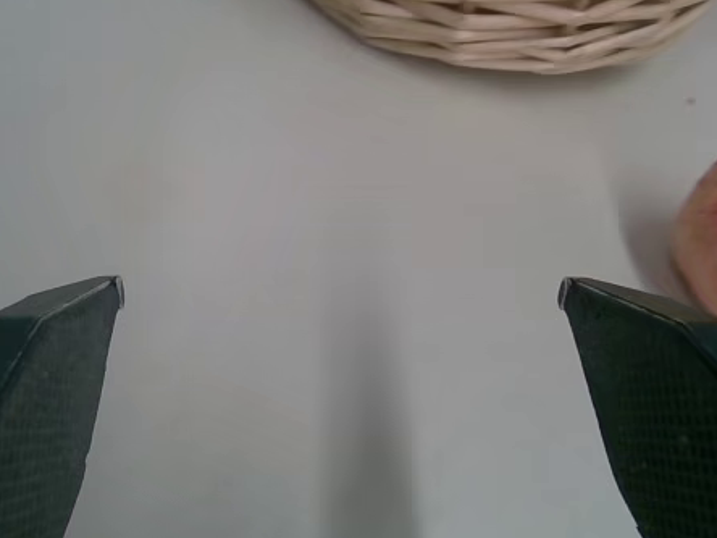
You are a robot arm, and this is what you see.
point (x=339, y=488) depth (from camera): 14.7 centimetres
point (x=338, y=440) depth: 15.3 centimetres
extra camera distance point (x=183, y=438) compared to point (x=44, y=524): 7.4 centimetres
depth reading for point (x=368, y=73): 21.4 centimetres
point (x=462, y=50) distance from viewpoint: 21.1 centimetres
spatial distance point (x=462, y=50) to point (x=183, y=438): 14.9 centimetres
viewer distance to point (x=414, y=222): 18.9 centimetres
